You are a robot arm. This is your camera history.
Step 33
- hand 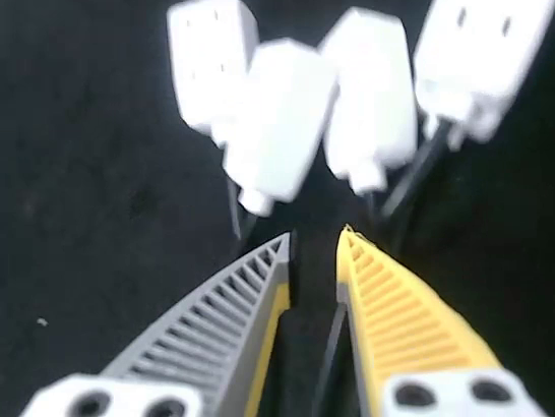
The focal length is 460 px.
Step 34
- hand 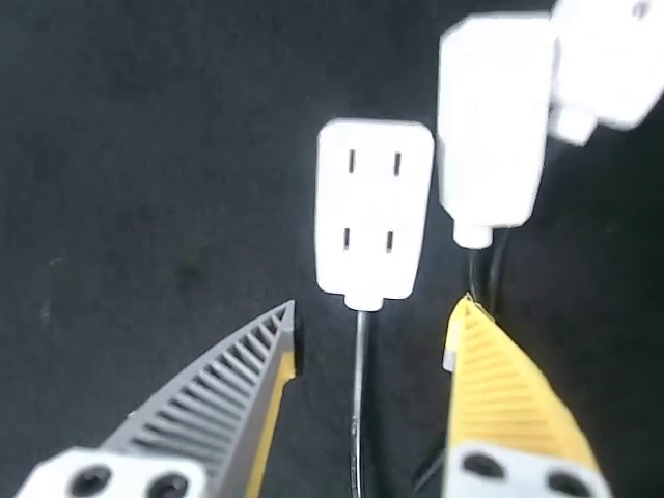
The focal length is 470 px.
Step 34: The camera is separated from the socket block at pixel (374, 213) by 12 cm.
